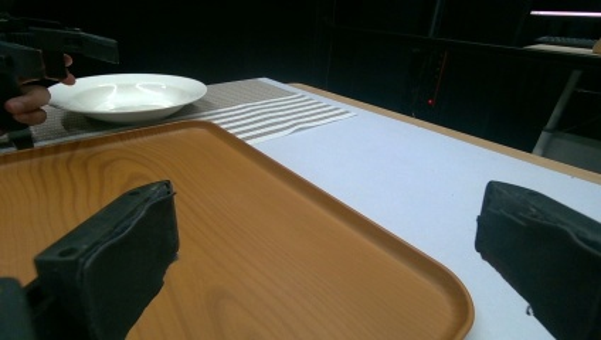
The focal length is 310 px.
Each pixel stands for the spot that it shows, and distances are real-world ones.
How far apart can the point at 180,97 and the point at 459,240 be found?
450mm

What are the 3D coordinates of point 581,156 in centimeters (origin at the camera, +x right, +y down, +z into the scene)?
(123.9, -6.3, 133.9)

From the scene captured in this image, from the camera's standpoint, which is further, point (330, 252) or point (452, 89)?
point (452, 89)

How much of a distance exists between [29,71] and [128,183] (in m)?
0.131

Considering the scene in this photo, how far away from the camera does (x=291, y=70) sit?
1172 mm

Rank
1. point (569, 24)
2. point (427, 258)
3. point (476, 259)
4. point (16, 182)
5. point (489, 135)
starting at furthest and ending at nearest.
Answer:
point (489, 135) → point (569, 24) → point (16, 182) → point (476, 259) → point (427, 258)

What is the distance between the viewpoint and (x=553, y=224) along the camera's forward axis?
0.208 ft

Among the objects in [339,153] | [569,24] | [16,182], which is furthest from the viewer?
[569,24]

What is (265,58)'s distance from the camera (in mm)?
1058

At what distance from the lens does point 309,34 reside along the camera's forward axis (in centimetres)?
119.4

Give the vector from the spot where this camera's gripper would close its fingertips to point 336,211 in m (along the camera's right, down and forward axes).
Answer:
(0.023, 0.027, 0.149)

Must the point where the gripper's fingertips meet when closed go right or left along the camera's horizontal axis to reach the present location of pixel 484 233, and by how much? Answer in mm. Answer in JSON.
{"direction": "right", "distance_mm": 40}

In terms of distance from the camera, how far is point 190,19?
81.2cm

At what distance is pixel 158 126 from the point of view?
0.387 metres

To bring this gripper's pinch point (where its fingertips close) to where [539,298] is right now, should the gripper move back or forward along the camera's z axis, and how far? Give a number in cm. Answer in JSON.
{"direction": "back", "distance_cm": 4.5}

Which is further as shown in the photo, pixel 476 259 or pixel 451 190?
pixel 451 190

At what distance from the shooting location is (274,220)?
0.254 m

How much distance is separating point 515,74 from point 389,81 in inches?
21.31

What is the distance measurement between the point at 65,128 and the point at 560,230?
1.616ft

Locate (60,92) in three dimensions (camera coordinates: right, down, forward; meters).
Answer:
(-0.344, -0.113, 0.439)

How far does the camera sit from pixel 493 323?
184 millimetres

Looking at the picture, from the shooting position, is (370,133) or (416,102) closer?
(370,133)

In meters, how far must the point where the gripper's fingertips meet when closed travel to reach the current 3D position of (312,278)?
0.110

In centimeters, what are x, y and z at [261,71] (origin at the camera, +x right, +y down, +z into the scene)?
(-13.0, -34.2, 105.9)

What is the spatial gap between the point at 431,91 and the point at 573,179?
133.9 centimetres

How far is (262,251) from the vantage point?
222 mm

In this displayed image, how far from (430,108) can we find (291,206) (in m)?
1.568
